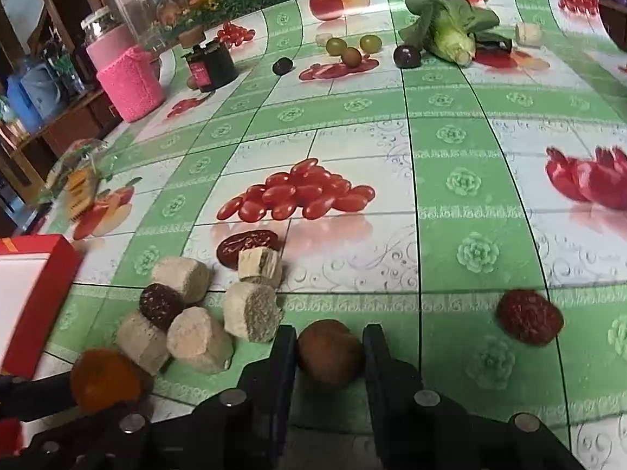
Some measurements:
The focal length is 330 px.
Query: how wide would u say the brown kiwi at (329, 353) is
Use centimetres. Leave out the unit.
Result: 3
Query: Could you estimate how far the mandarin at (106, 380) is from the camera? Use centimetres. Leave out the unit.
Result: 11
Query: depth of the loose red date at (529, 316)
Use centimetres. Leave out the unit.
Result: 10
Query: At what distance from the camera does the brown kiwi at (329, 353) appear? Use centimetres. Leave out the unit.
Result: 11
